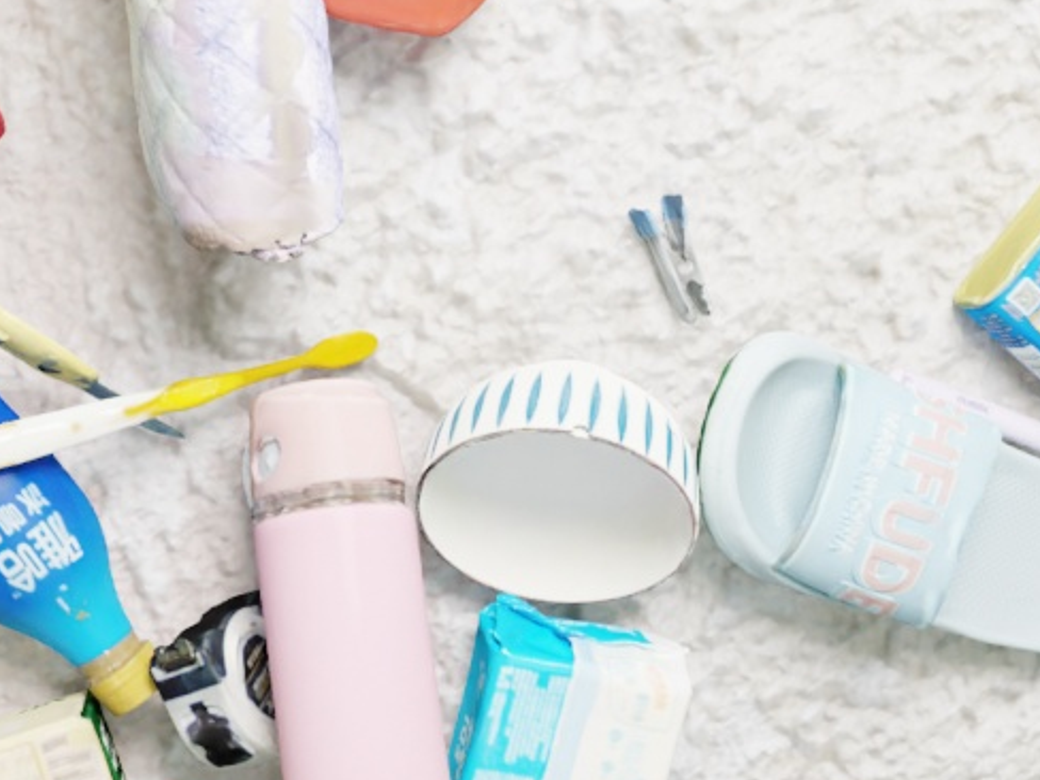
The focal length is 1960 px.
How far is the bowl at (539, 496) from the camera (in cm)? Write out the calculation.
Opposite edges: (414, 487), (696, 487)
Real size ≈ 11.7 cm
Size in pixels = 696 − 414 = 282 px
Distance from the camera = focal length × real size / size in pixels = 1960 × 11.7 / 282 = 81.3 cm
